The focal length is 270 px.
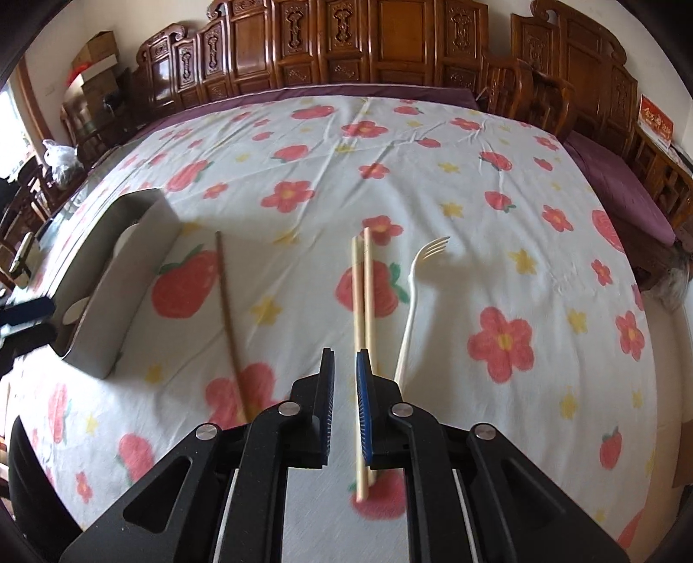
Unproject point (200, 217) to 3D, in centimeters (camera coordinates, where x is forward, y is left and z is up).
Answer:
(26.5, 16.6, 8.6)

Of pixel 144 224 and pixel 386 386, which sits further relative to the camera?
pixel 144 224

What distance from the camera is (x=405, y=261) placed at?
20.6 cm

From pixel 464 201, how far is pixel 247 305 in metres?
0.23

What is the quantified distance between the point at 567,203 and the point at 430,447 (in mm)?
351

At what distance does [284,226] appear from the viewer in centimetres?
23.9

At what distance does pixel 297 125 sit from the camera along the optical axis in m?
0.37

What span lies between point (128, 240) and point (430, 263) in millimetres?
268

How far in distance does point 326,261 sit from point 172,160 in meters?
0.42

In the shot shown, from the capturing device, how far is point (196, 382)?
165 mm

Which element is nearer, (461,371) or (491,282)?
(461,371)

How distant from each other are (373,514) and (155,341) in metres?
0.21

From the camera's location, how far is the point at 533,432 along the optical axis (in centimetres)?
12.5

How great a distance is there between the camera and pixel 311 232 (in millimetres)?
231

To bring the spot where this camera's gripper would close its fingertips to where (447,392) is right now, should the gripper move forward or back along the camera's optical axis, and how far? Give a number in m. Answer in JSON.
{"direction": "forward", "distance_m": 0.021}

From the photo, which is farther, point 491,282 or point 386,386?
point 491,282

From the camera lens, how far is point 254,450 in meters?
0.06

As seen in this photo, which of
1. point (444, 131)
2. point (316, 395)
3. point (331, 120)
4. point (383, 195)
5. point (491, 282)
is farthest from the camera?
point (331, 120)

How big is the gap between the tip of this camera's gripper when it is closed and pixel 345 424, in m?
0.05

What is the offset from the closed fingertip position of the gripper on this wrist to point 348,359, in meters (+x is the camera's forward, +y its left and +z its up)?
(0.039, -0.001, -0.007)

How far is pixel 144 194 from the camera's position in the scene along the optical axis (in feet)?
0.77

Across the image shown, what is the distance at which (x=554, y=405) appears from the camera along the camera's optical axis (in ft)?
0.43

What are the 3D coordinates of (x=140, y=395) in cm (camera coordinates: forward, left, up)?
(16.0, 16.9, -8.5)

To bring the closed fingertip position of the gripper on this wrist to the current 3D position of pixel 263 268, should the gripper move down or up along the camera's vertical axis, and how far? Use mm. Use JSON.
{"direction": "up", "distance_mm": 56}

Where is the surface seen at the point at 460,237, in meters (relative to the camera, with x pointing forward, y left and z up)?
(0.214, -0.101, 0.047)

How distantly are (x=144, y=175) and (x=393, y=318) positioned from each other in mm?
533

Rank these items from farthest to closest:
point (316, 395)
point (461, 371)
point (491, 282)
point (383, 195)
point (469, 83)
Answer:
1. point (469, 83)
2. point (383, 195)
3. point (491, 282)
4. point (461, 371)
5. point (316, 395)
